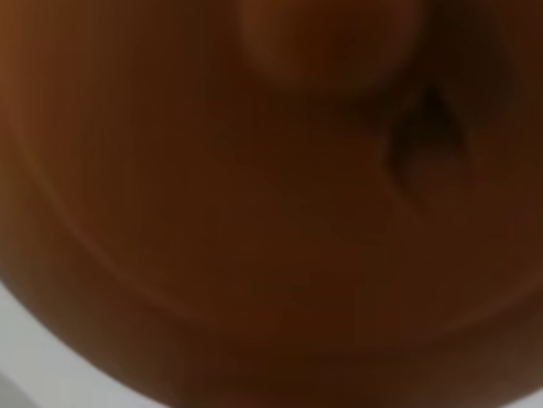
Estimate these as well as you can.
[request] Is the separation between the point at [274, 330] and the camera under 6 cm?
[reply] nope
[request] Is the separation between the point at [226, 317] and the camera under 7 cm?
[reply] nope
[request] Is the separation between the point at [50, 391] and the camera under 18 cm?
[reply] nope
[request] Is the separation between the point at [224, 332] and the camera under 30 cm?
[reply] yep
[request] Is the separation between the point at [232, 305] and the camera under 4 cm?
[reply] nope
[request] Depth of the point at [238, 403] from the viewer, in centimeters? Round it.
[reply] Its depth is about 11 cm.
